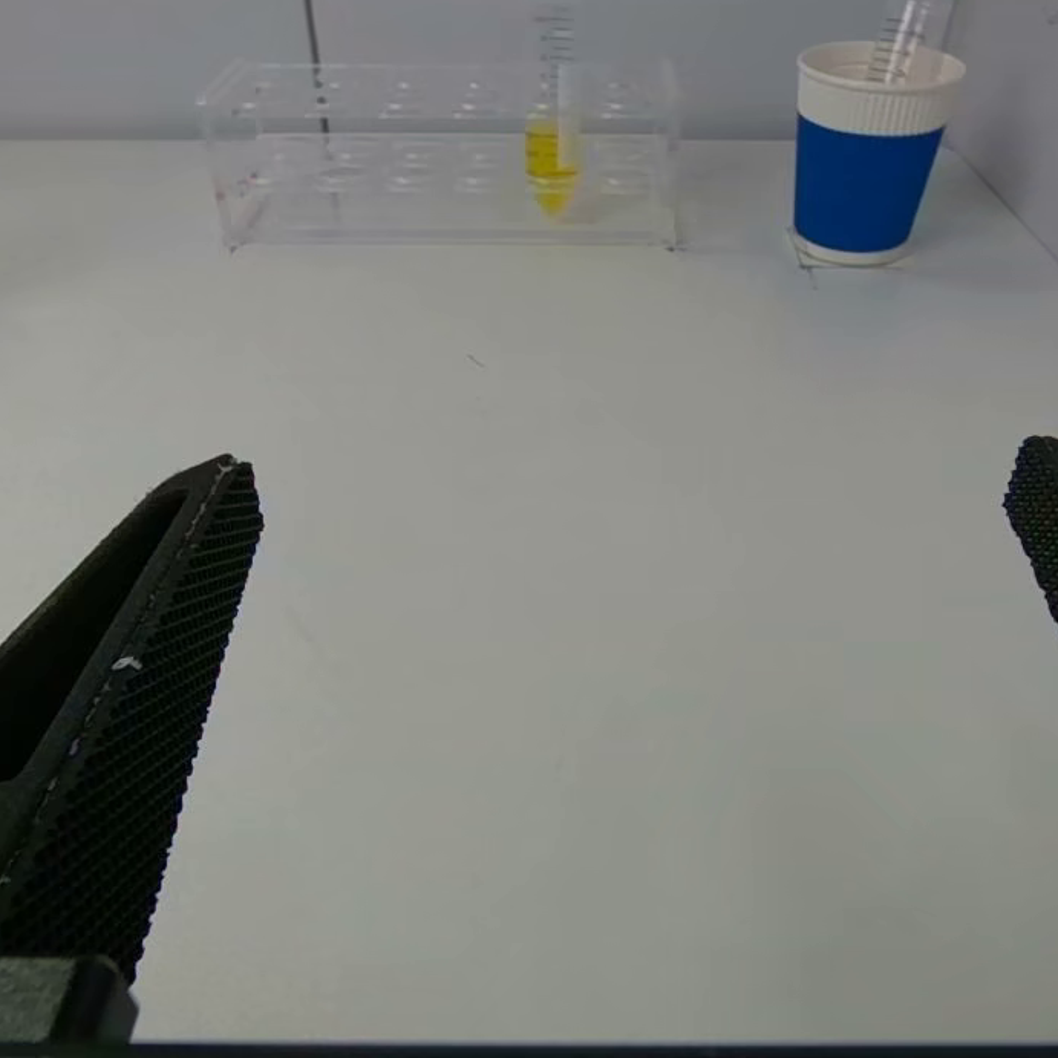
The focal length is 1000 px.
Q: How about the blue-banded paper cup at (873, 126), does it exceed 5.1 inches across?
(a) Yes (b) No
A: (b) No
